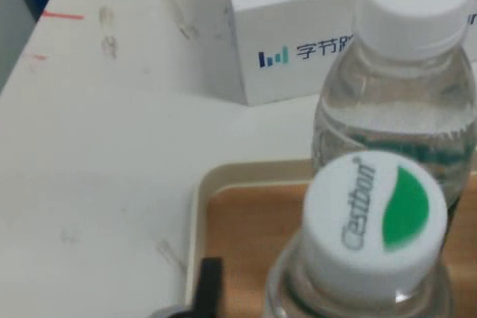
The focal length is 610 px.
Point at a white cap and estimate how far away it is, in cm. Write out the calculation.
Position in the image: (413, 7)
Edges: (356, 8), (470, 8)
Size in the image = 470 − 356 = 114 px
True size ≈ 3.2 cm
Depth = focal length × true size ÷ size in the image = 610 × 3.2 ÷ 114 = 17.1 cm
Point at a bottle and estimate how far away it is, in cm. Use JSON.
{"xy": [399, 94], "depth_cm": 19.8}
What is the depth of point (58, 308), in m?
0.339
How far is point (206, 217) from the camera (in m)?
0.359
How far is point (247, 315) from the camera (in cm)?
32.6
